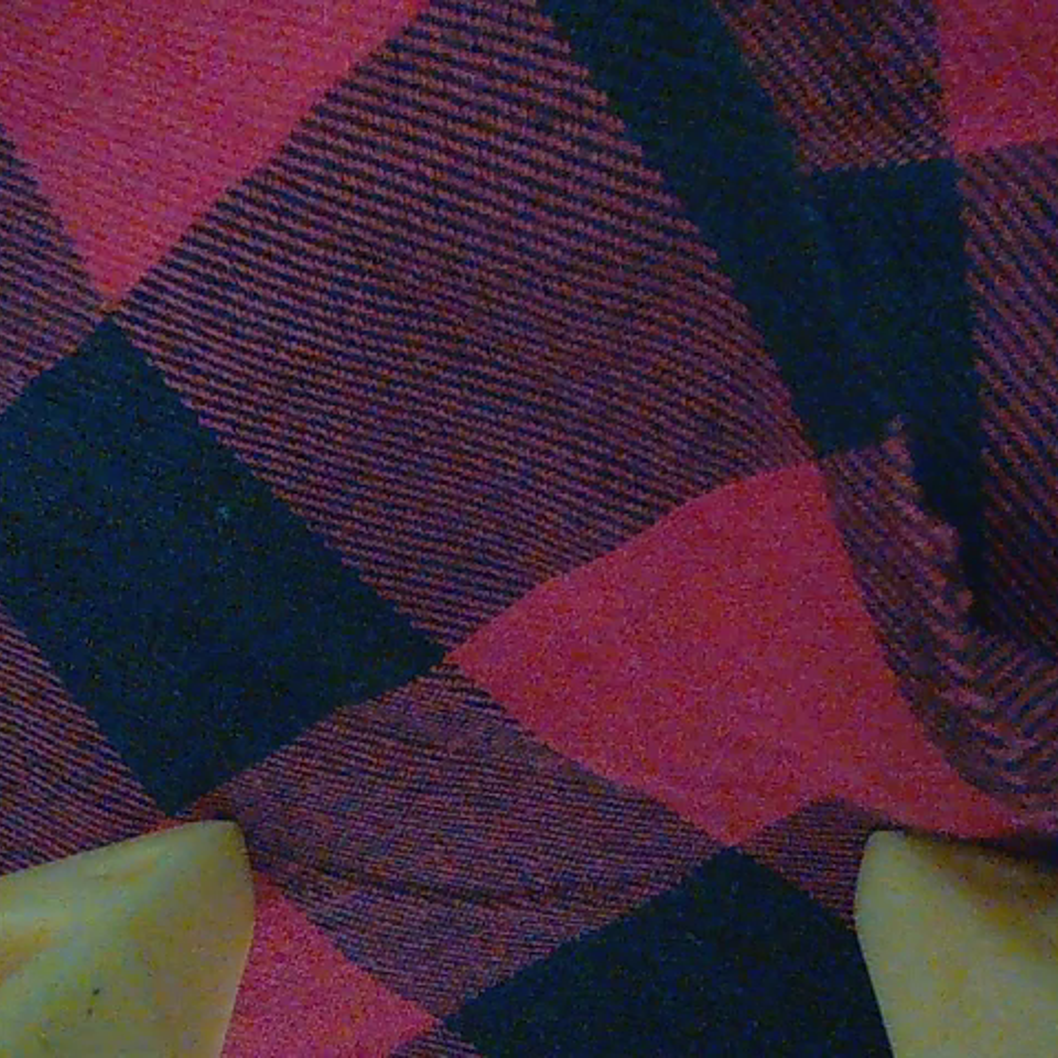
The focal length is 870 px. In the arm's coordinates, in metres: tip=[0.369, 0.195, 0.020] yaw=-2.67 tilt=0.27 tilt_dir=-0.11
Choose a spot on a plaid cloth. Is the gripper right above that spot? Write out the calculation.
Plaid cloth: at (576, 552)
Where the gripper would land: (558, 871)
Gap right in the image: about 0.002 m
Gap up in the image: about 0.036 m
Image right, in the arm's axes = (cos(yaw), sin(yaw)) = (cos(-2.67), sin(-2.67)) = (-0.891, -0.454)
Image up, in the arm's axes = (-sin(yaw), cos(yaw)) = (0.454, -0.891)
Move = gap right * image right + gap up * image up = 0.002 * (-0.891, -0.454) + 0.036 * (0.454, -0.891) = (0.015, -0.033) m
Target = tip + move = (0.369, 0.195) + (0.015, -0.033) = (0.384, 0.162) m
Length of the move = sqrt(0.015^2 + (-0.033)^2) = 0.036 m
Lined up (within 0.02 m)? 0.036 >= 0.02, so no
